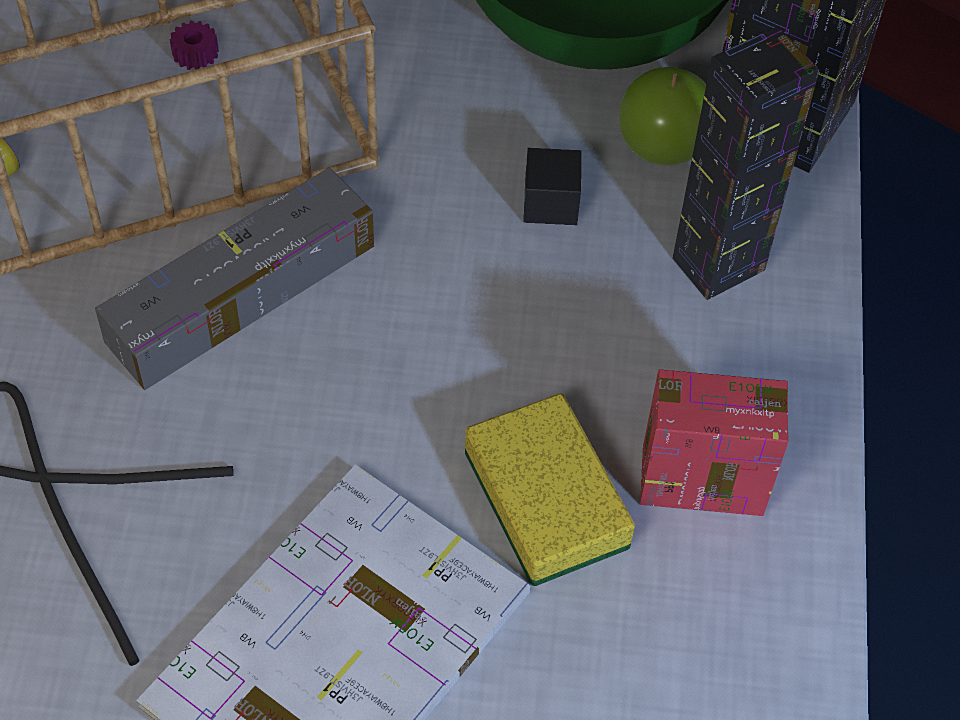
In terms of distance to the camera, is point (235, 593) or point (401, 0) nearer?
point (235, 593)

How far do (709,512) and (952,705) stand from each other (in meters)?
0.817

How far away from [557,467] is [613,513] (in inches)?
1.67

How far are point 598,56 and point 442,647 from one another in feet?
1.342

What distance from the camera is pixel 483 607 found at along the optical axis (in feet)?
3.220

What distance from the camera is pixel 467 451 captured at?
103.6cm

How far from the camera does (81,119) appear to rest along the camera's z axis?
117.9 cm

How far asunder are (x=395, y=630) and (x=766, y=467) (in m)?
0.224

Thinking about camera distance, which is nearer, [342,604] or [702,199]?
[342,604]

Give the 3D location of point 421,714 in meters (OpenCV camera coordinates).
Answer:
(-0.031, 0.190, 0.946)

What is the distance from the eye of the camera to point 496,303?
110.6cm

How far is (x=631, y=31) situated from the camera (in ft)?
4.036

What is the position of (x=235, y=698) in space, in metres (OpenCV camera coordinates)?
(-0.131, 0.182, 0.949)

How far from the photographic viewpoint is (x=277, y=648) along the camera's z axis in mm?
965

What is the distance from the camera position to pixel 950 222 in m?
2.062

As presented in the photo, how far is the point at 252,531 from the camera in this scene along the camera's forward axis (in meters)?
1.014

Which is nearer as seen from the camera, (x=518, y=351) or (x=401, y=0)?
(x=518, y=351)
